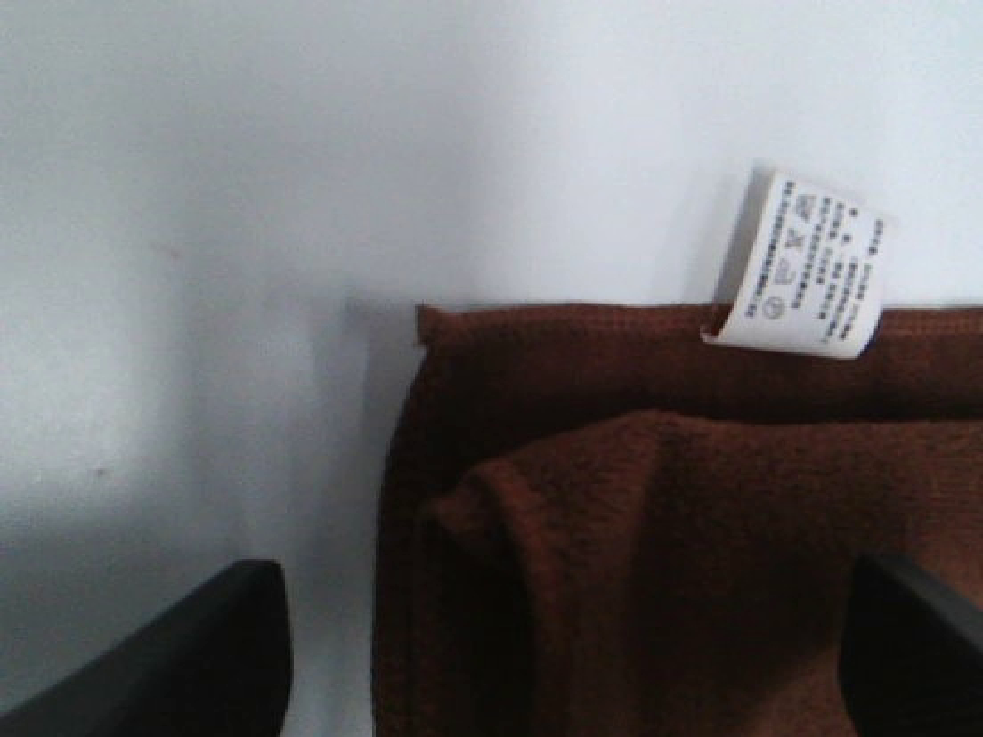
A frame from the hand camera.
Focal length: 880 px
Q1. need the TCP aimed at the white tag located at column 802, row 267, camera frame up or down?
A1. Up.

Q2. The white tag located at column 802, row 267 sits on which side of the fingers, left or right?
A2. Right, as far as I can tell.

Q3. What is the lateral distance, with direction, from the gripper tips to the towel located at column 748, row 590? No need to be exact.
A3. Should be 26 mm right.

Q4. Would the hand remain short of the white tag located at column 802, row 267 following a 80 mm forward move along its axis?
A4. No.

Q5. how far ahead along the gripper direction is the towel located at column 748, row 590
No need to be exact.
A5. I'd say 6 mm.

